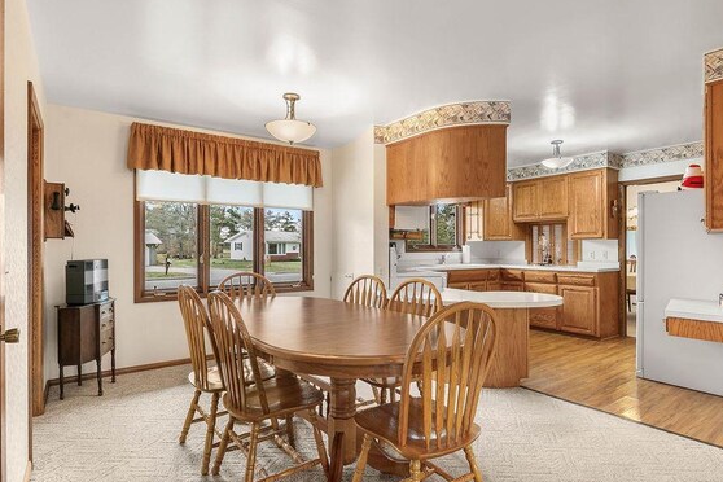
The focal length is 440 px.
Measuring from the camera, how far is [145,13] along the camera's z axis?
2.32m

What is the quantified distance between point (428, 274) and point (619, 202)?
8.73 feet

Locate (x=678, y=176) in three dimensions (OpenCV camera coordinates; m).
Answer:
(3.58, -0.72, 4.96)

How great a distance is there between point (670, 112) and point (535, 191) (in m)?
2.30

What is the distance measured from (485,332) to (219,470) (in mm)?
1550

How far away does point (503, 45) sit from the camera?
2637 mm

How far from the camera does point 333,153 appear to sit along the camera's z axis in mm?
5086

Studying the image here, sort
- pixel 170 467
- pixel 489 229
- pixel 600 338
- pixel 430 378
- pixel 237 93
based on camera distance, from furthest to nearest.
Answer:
pixel 489 229 > pixel 600 338 > pixel 237 93 > pixel 170 467 > pixel 430 378

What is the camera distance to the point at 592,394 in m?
3.32

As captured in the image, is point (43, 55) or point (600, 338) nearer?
point (43, 55)

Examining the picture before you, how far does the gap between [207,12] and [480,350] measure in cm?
210

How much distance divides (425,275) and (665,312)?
2.27 m

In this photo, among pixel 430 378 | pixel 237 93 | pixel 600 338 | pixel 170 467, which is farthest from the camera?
pixel 600 338

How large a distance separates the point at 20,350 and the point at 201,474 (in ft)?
3.31

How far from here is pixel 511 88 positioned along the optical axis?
10.9 feet

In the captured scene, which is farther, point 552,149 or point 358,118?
point 552,149

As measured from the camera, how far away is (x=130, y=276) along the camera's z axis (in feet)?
13.1

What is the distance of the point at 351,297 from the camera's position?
3.37 meters

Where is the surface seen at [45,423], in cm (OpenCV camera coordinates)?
(-201, 116, 285)

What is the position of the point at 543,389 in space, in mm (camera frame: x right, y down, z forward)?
(1431, 1165, 3436)

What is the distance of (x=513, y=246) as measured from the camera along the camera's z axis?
6708mm

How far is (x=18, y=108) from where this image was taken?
2.04 m

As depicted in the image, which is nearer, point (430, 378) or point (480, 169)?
point (430, 378)
